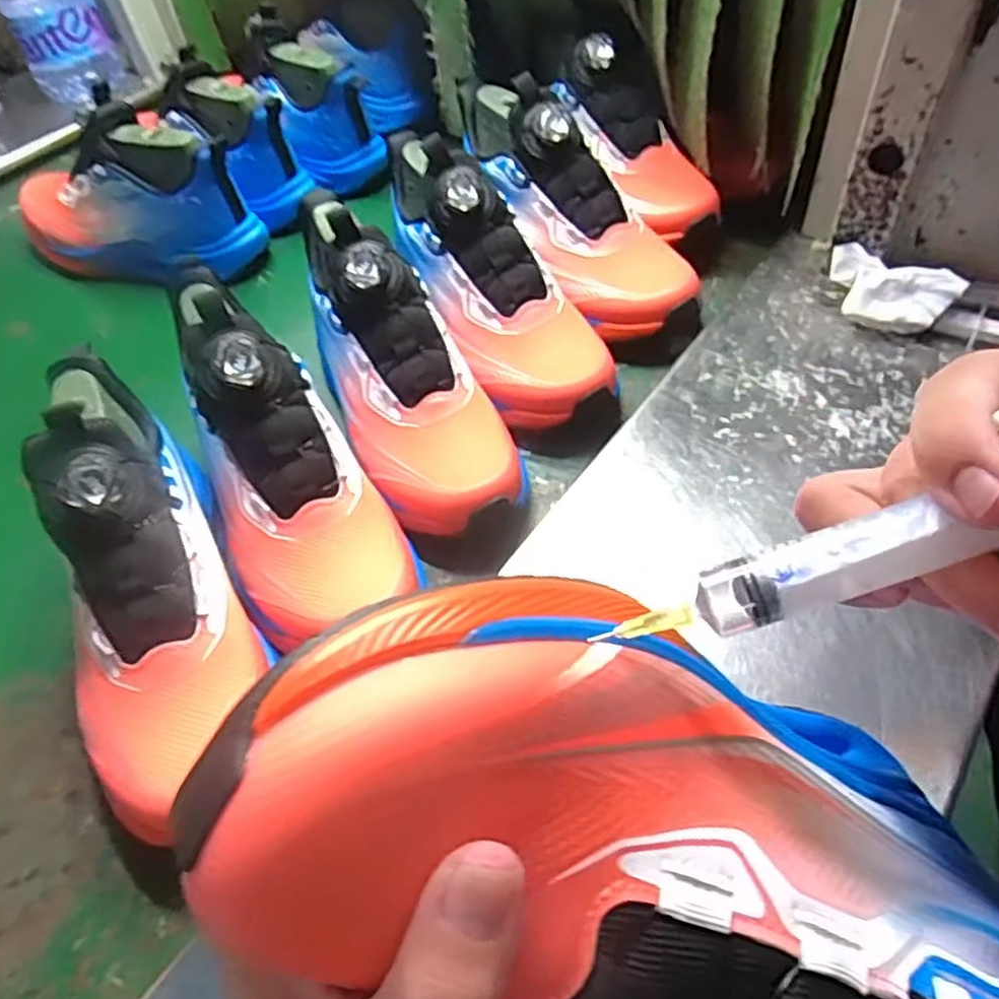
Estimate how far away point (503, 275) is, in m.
0.47
